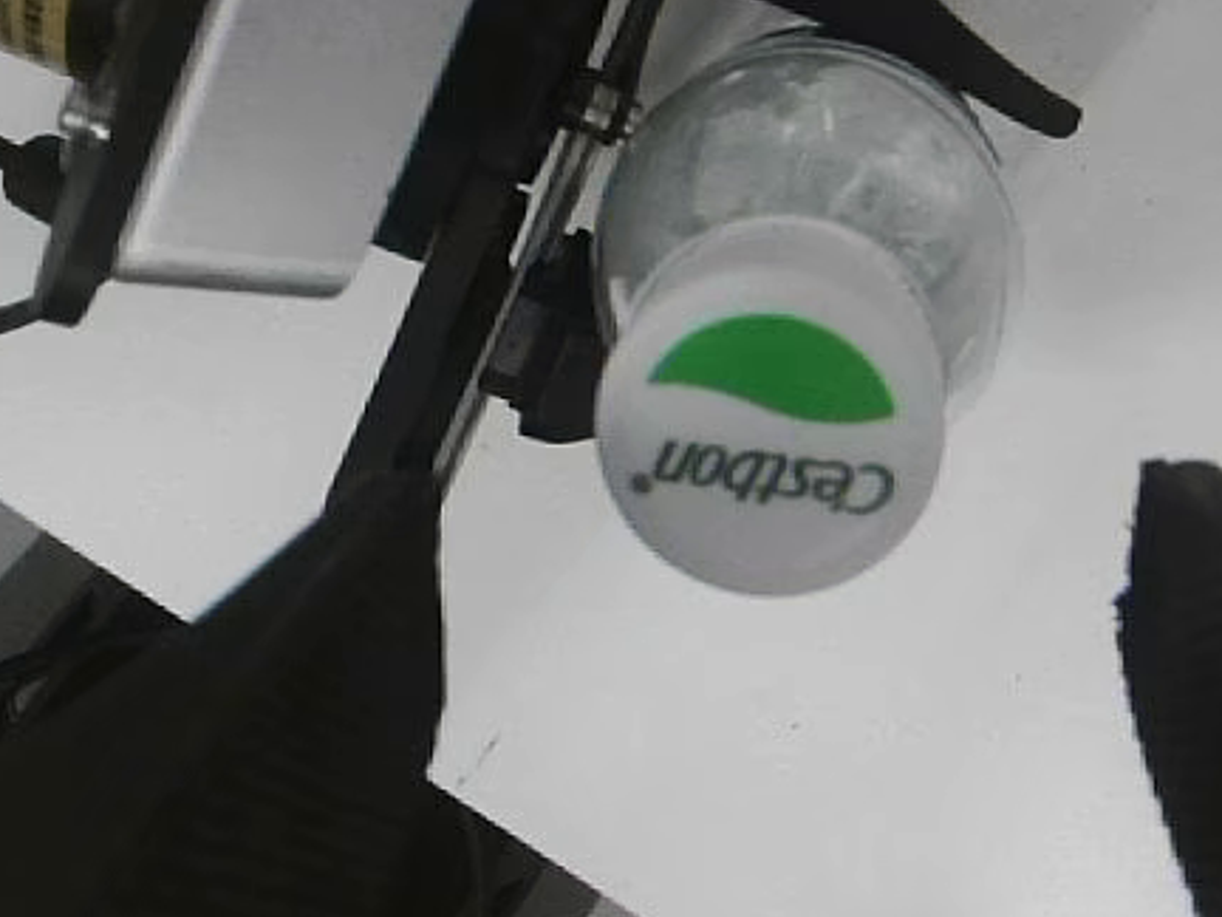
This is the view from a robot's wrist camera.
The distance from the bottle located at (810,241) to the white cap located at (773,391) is 0.017 metres.
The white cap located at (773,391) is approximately 0.030 metres in width.
